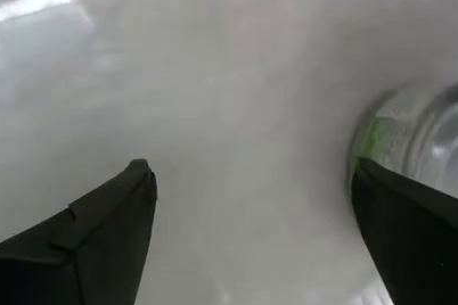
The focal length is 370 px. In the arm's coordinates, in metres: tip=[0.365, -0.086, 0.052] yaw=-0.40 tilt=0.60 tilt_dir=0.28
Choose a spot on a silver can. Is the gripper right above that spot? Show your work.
Silver can: at (449, 133)
Spot straight below the gripper: (203, 166)
Gap right in the picture ~ 0.092 m
Gap up in the picture ~ 0.012 m
Picture right, in the arm's axes = (cos(yaw), sin(yaw)) = (cos(-0.40), sin(-0.40)) = (0.921, -0.389)
Picture up, in the arm's axes = (-sin(yaw), cos(yaw)) = (0.389, 0.921)
Move = gap right * picture right + gap up * picture up = 0.092 * (0.921, -0.389) + 0.012 * (0.389, 0.921) = (0.089, -0.025) m
Target = tip + move = (0.365, -0.086) + (0.089, -0.025) = (0.454, -0.111) m
Distance to move = sqrt(0.089**2 + (-0.025)**2) = 0.092 m
Lined up (within 0.02 m)? 0.092 >= 0.02, so no
